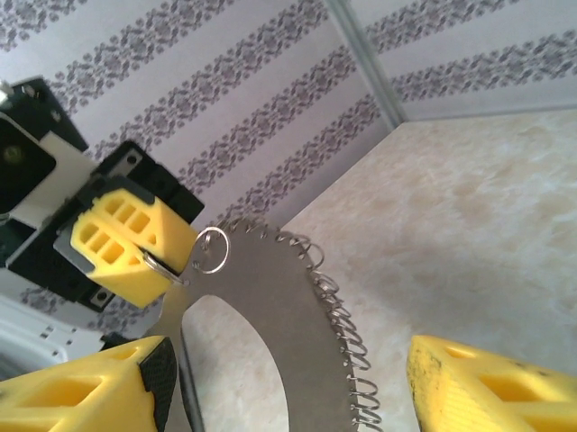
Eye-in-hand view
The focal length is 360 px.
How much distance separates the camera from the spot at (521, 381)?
The depth is 70mm.
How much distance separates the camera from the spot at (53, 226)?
The depth is 199mm.
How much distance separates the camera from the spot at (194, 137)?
The depth is 758mm.
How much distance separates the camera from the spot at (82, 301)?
The depth is 221mm.
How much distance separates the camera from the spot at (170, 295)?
The depth is 167mm.
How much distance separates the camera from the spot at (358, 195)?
The depth is 725mm.
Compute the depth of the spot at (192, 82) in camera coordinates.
The depth is 736mm.
